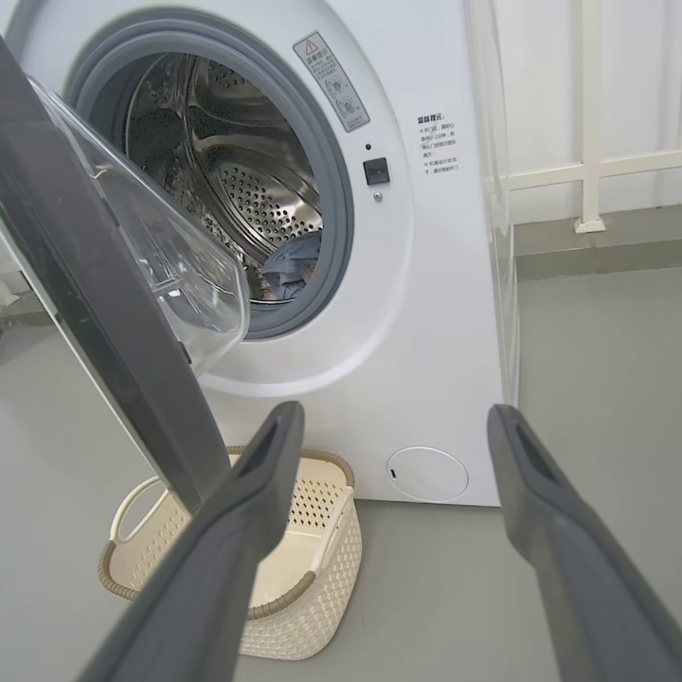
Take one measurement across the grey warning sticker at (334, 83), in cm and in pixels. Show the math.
Real size ~ 8.1 cm
Endpoints: (305, 38), (362, 127)
Size in pixels = sqrt((362 - 305)**2 + (127 - 38)**2) = 106 px
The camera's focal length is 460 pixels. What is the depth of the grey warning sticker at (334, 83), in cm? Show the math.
Depth = focal length * real size / size in pixels = 460 * 8.1 / 106 = 35.2 cm
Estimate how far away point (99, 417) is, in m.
1.020
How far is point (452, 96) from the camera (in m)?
0.349
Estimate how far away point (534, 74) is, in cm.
101.1
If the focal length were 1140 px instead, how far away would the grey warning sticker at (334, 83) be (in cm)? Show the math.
Depth = focal length * real size / size in pixels = 1140 * 8.1 / 106 = 87.1 cm
